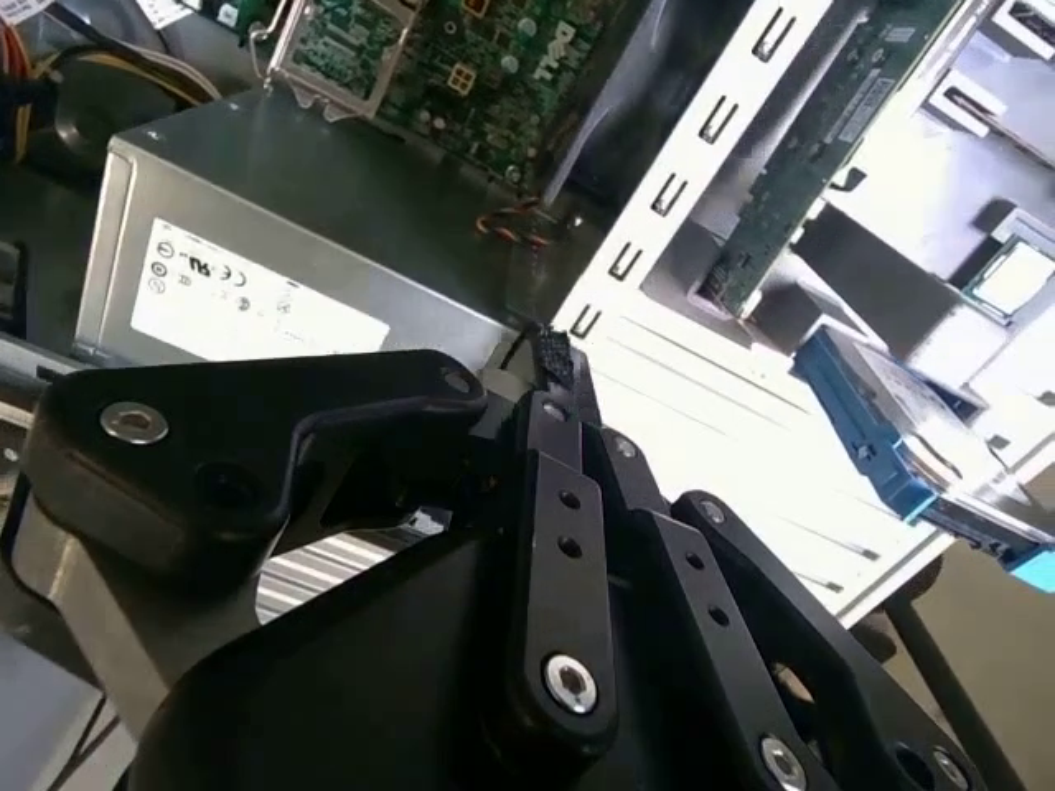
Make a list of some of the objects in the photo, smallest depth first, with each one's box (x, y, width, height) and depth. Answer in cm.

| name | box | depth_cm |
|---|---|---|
| open metal computer case | [74, 0, 874, 623] | 20.1 |
| green expansion card | [702, 0, 257, 315] | 26.0 |
| green expansion card | [275, 0, 366, 191] | 30.5 |

